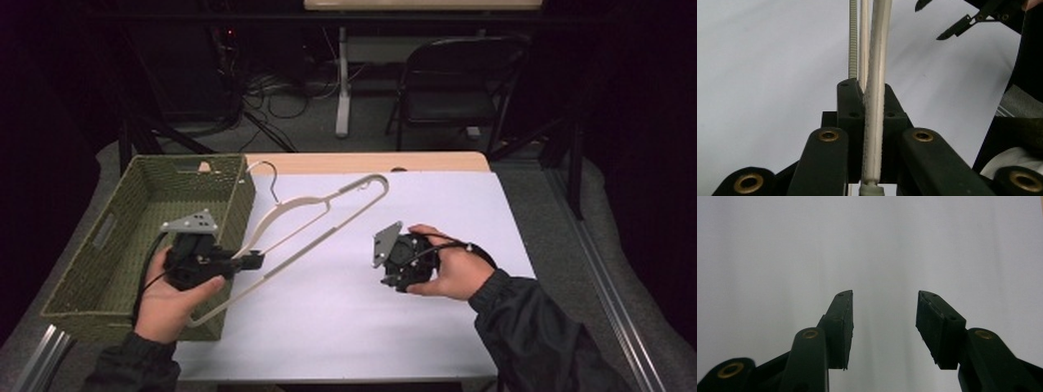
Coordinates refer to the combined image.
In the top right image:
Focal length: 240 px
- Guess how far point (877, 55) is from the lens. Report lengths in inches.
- 3.1 in.
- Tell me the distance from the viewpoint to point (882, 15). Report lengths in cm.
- 7.7 cm.
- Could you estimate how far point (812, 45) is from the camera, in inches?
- 13.8 in.
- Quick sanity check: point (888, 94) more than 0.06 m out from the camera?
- Yep.
